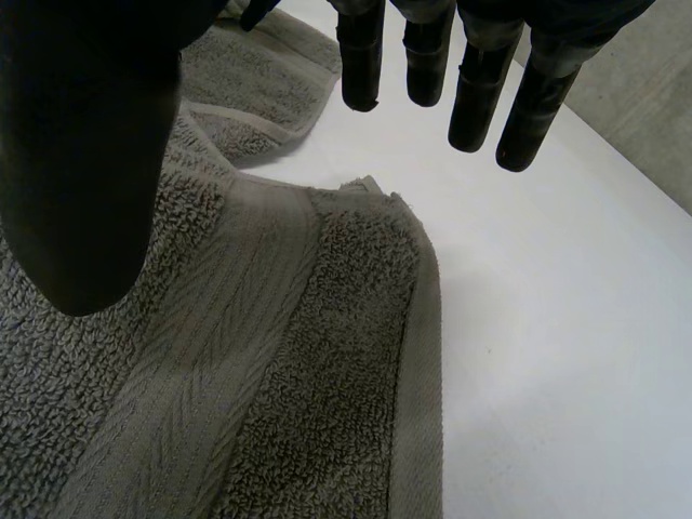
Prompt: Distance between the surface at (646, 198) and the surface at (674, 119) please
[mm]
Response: approx. 125 mm

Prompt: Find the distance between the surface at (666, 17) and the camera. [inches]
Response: approx. 22.0 in

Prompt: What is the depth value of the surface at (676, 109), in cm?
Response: approx. 56.5 cm

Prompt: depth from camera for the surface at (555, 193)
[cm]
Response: approx. 47.4 cm

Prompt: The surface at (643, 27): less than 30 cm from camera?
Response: no

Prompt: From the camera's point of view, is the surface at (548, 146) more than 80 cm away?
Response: no

